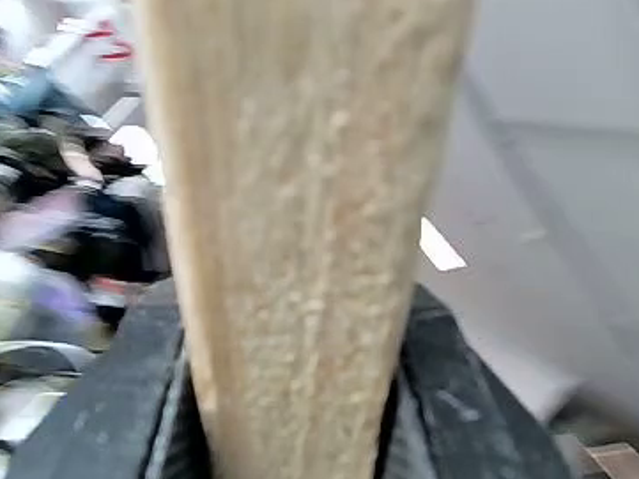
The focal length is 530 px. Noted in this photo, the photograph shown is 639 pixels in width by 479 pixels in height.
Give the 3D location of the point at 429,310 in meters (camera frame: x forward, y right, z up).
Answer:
(0.071, 0.014, -0.009)

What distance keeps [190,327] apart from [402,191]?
1.04 inches

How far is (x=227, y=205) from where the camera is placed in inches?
2.04

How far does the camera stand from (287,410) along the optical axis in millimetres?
61

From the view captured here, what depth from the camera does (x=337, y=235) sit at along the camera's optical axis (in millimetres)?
54

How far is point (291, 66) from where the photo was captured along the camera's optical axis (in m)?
0.05

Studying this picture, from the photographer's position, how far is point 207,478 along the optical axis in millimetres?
68

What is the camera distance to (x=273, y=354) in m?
0.06

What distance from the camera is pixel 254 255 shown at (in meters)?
0.05

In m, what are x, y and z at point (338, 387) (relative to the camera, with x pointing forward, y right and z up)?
(0.060, 0.002, -0.017)

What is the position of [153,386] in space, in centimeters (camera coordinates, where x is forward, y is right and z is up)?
(6.0, -1.9, -1.7)

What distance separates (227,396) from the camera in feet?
0.20

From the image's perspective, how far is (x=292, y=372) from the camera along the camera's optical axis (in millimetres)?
59

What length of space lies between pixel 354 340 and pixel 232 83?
2.9cm

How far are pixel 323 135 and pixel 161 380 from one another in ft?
0.11
